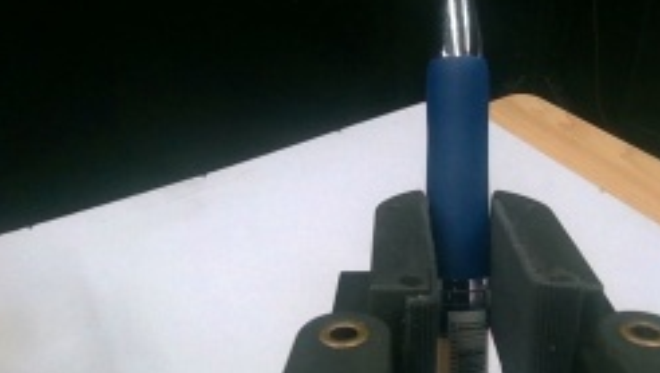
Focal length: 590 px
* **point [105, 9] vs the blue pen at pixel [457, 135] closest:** blue pen at pixel [457, 135]
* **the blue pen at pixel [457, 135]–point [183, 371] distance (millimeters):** 285
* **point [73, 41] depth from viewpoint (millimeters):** 645
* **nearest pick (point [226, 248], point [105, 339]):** point [105, 339]
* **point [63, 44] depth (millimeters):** 640
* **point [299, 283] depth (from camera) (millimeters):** 377
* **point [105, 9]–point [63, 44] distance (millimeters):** 57
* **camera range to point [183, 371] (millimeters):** 328
